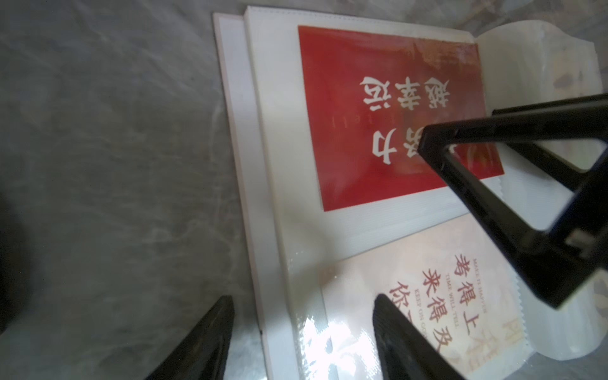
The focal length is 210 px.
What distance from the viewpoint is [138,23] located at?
98mm

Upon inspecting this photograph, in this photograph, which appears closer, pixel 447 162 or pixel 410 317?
pixel 447 162

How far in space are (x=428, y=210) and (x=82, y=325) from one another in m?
0.180

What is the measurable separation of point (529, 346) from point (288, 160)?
228 mm

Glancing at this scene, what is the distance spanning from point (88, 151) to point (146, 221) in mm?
35

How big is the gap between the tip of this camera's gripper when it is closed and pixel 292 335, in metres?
0.025

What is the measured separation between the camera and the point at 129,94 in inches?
3.74

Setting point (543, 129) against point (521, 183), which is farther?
point (521, 183)

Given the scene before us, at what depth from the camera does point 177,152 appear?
0.326 ft

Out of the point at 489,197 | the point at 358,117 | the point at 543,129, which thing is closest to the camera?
the point at 543,129

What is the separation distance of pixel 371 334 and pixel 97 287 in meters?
0.133

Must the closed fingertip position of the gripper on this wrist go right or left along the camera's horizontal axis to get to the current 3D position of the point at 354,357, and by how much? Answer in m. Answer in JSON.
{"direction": "right", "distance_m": 0.028}

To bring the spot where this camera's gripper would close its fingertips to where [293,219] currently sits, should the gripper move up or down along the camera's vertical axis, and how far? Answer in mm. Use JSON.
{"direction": "up", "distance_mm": 35}

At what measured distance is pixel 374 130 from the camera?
12.7cm

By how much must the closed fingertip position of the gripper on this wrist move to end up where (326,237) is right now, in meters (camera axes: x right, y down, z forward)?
(0.013, -0.025, 0.021)

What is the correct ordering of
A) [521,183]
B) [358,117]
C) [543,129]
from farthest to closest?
[521,183] → [358,117] → [543,129]

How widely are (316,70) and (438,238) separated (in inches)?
4.90

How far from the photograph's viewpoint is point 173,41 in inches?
4.02

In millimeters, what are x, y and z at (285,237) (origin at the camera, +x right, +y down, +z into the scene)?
(-9, 24, 111)

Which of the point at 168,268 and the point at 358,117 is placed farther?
the point at 358,117

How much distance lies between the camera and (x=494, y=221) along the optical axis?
0.088 meters

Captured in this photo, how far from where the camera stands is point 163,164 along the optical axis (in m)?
0.097

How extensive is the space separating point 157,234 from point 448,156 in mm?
141

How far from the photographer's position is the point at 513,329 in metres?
0.157

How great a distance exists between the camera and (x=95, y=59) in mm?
92

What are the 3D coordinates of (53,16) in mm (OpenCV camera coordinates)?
(-103, -67, 88)

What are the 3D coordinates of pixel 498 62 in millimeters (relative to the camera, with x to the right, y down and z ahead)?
(153, -92, 166)
